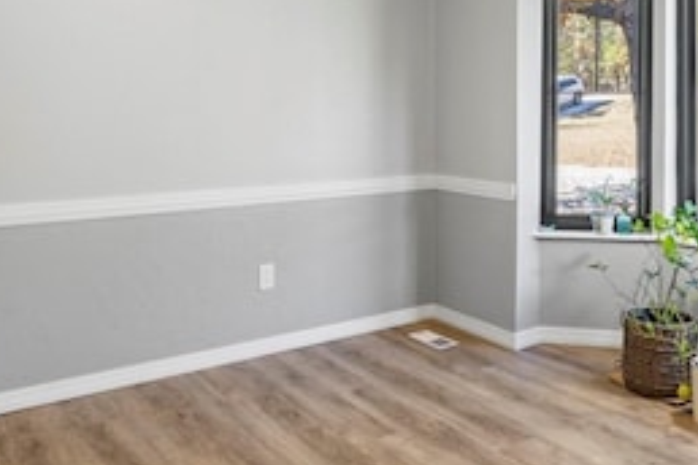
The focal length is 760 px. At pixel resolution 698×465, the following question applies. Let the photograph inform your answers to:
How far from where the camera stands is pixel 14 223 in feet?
11.2

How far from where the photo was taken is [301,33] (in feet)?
13.0

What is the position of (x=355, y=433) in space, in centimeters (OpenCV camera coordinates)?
(5, 77, 312)

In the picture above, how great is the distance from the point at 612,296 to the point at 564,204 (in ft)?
1.84

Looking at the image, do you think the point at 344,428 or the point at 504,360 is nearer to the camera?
the point at 344,428

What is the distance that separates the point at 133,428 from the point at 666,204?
2714 millimetres

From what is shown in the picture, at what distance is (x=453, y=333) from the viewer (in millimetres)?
4324

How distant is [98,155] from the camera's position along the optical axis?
354 cm

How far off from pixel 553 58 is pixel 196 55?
189 centimetres

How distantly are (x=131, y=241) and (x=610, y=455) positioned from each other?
7.46ft

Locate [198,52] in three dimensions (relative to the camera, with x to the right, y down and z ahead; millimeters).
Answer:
(-713, -888, 3702)

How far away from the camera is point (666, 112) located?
12.3 feet

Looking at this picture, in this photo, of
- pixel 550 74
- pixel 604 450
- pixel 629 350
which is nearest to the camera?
pixel 604 450

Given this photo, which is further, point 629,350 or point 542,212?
point 542,212

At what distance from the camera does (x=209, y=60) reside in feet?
12.3

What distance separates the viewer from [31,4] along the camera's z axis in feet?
10.8

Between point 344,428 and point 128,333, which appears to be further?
point 128,333

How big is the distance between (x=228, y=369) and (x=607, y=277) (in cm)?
197

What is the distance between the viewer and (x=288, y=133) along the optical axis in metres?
4.02

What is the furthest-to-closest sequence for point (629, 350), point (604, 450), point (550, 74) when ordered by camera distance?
point (550, 74) → point (629, 350) → point (604, 450)

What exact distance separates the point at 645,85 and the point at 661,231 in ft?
2.80

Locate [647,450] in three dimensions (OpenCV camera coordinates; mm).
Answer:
(1120, 795, 2827)

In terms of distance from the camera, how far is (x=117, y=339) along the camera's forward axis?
371cm
